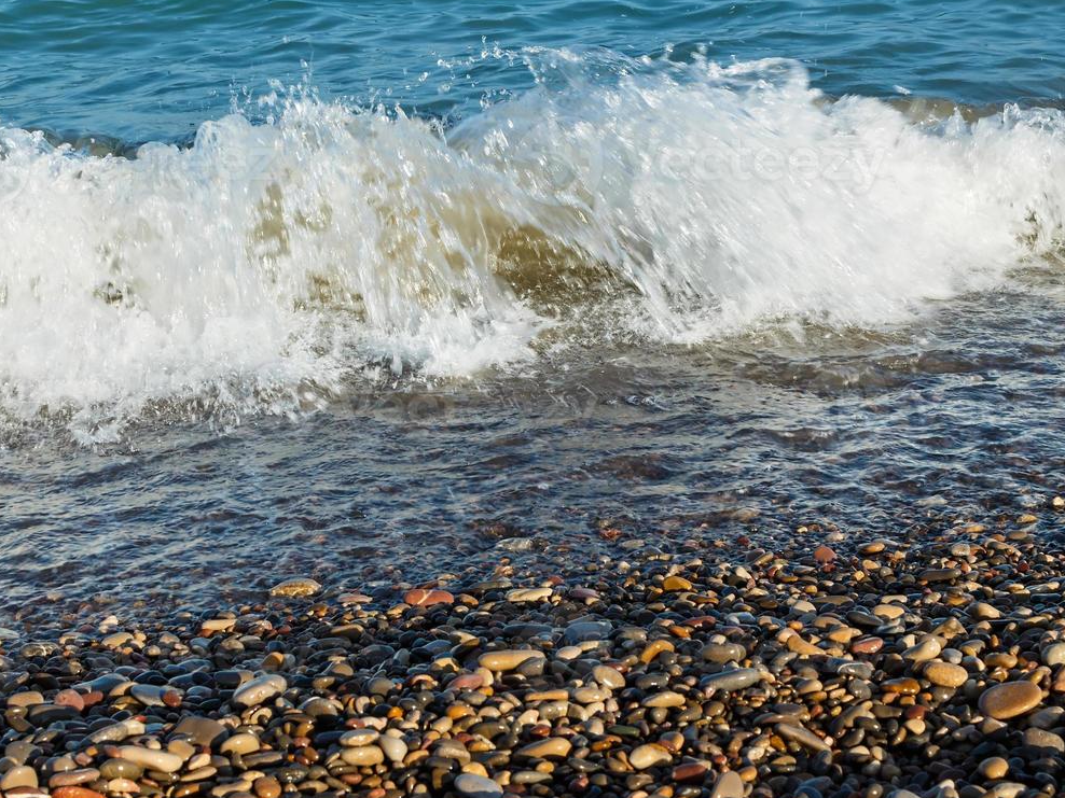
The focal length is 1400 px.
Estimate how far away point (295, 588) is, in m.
4.414
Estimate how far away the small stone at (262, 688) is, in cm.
363.9
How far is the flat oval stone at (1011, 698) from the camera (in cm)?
348.8
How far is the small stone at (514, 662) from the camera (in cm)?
373.4
